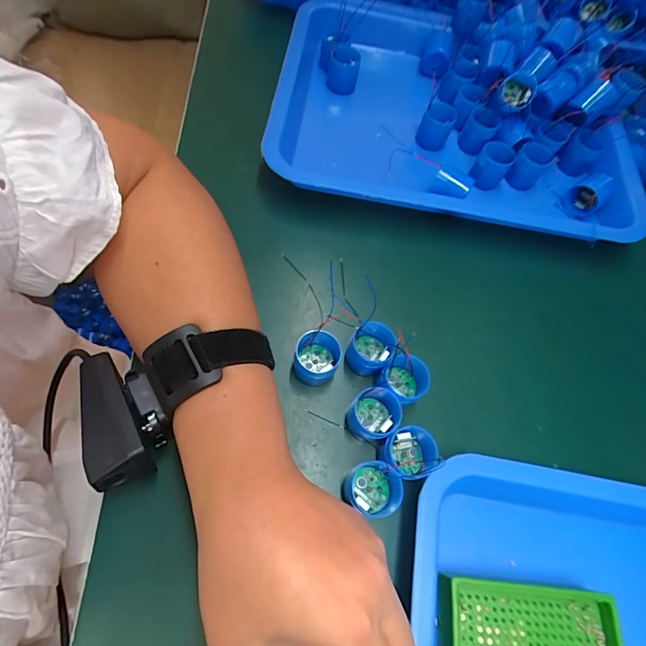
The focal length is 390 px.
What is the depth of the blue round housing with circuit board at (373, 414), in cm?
24.7
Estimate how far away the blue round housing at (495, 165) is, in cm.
34.5
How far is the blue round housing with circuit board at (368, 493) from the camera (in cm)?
22.7
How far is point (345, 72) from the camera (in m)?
0.372
